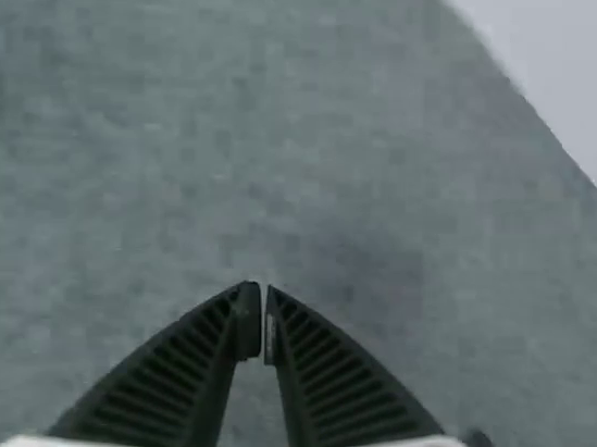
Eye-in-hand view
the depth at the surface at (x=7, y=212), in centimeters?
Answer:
28.0 cm, roughly.
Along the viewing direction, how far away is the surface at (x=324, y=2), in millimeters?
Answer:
I'd estimate 377 mm.
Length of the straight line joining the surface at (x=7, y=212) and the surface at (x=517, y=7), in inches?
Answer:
Somewhere around 15.9 in.
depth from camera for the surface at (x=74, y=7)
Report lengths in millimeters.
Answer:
It's 301 mm away.
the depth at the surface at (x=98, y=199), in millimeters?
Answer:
Roughly 300 mm from the viewpoint.
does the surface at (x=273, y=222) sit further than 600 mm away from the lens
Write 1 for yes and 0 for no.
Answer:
0
